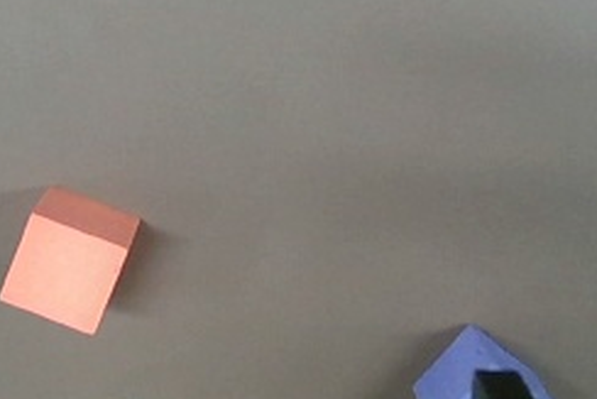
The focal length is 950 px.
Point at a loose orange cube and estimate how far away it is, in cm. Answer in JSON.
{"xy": [72, 263], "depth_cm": 56.7}
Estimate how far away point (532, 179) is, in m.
0.618
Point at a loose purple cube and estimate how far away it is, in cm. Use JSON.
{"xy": [451, 383], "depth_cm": 60.0}
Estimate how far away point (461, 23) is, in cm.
60.2
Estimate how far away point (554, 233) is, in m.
0.624
